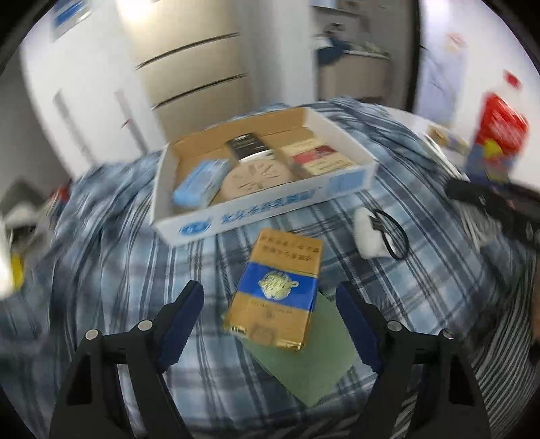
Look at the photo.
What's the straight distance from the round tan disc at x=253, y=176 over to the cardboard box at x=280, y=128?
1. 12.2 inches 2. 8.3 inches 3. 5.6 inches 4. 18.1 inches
3.
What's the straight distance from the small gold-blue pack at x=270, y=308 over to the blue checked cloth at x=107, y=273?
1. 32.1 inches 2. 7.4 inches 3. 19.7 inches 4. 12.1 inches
2.
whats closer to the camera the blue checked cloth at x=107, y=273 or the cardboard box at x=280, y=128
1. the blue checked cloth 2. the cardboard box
1.
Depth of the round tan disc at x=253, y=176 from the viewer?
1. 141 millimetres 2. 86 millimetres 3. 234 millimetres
3.
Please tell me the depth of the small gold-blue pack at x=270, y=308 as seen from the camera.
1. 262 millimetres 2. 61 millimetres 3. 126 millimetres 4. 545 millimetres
3.
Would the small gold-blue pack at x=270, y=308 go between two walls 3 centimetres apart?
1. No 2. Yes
1.
